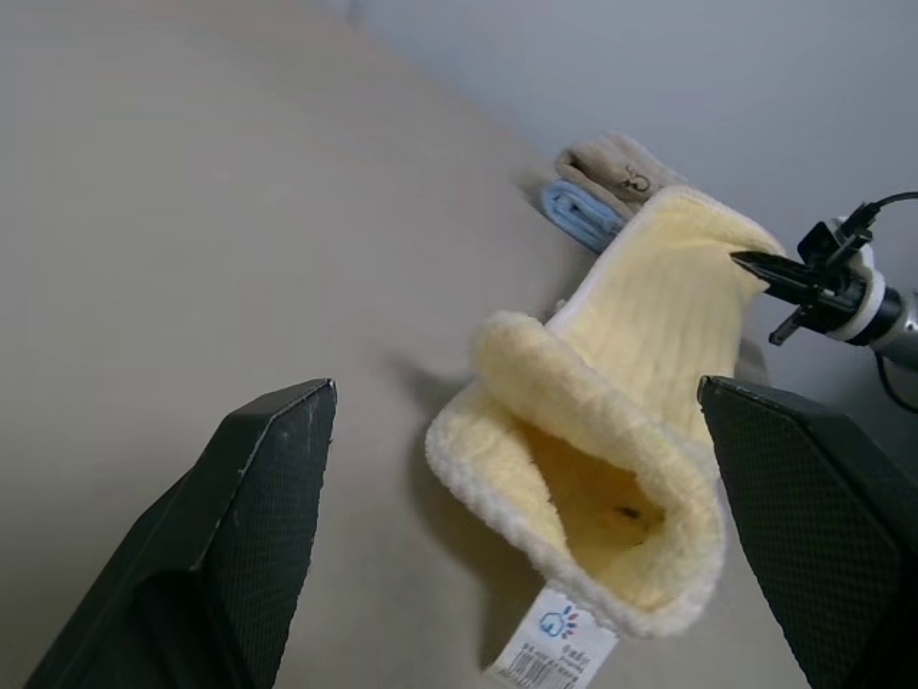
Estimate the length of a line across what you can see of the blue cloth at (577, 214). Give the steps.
Physical span: about 4.3 cm
Edges: (565, 232), (591, 195)
Span in the image = sqrt((591 - 565)^2 + (232 - 195)^2) = 45 px
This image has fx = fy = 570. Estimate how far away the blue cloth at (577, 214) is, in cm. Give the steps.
Depth = focal length * physical span / span in the image = 570 * 4.3 / 45 = 54.5 cm
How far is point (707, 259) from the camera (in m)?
0.44
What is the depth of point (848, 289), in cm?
43.9
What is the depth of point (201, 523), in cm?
6.0
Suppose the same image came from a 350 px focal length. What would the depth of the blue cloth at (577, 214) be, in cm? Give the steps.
Depth = focal length * physical span / span in the image = 350 * 4.3 / 45 = 33.4 cm
